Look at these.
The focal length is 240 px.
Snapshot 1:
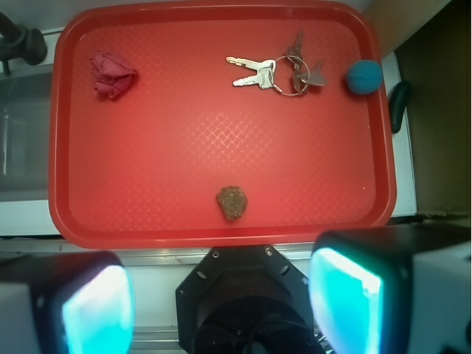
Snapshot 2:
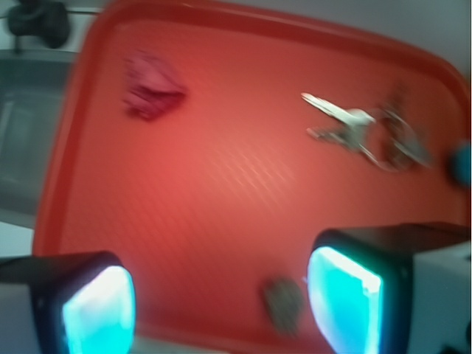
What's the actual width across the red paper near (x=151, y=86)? The red paper near (x=151, y=86): about 2.1 inches.
